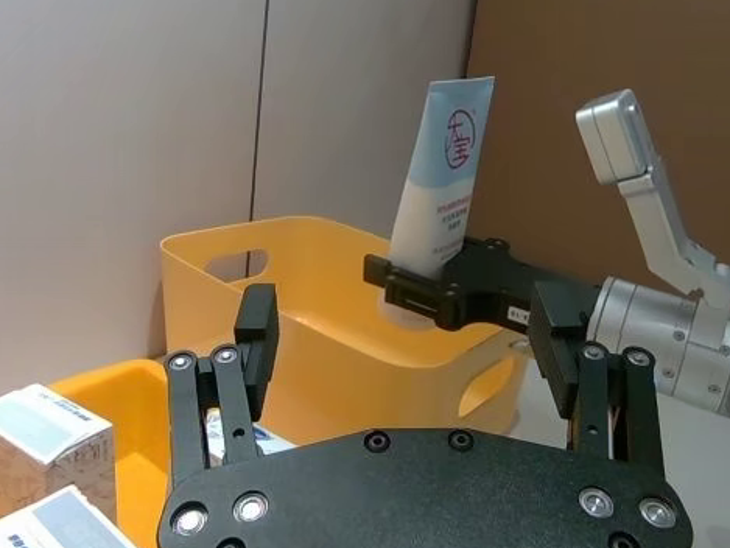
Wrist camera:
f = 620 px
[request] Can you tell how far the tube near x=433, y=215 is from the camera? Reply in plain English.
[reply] Measured from the camera, the tube near x=433, y=215 is 15.4 inches away.
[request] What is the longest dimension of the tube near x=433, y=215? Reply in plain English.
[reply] The object referred to as the tube near x=433, y=215 is roughly 5.0 inches long.
